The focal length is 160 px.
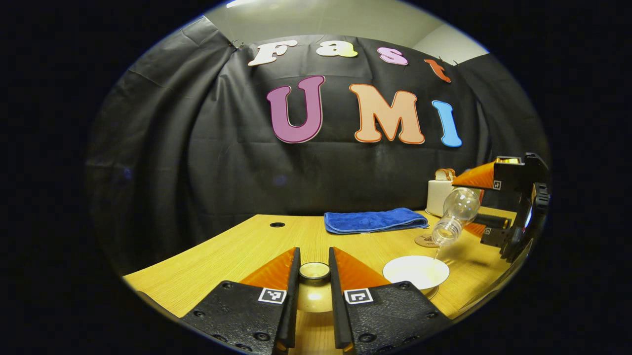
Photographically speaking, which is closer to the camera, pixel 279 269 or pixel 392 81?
pixel 279 269

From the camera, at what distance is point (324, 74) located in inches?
22.72

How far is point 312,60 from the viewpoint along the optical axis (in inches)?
22.95

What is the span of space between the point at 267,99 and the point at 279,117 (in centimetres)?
13.6

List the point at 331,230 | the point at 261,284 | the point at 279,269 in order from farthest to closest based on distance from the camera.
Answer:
1. the point at 331,230
2. the point at 279,269
3. the point at 261,284

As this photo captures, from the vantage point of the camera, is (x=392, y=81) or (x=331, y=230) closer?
(x=331, y=230)

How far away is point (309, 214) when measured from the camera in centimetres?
63.7

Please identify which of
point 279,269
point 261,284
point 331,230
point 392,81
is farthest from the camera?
point 392,81

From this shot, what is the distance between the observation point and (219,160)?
579 millimetres

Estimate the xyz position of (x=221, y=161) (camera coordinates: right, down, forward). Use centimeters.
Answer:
(-39.6, -8.9, 58.8)

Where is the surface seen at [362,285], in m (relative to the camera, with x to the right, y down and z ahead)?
(0.030, 0.075, 0.076)

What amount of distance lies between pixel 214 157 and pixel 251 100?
0.34m

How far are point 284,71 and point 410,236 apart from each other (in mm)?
919

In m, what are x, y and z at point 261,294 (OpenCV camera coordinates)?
(-0.028, 0.068, 0.059)

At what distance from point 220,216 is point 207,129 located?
42.4 centimetres

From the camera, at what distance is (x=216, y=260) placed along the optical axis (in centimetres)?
22.3

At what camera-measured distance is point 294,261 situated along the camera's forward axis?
11.8cm

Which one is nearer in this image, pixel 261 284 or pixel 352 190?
pixel 261 284

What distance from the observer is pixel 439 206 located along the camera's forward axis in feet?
1.46

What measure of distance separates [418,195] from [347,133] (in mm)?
432

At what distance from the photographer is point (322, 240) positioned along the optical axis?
38.2 cm

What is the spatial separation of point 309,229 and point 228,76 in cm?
89.7

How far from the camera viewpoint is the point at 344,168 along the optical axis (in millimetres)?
604
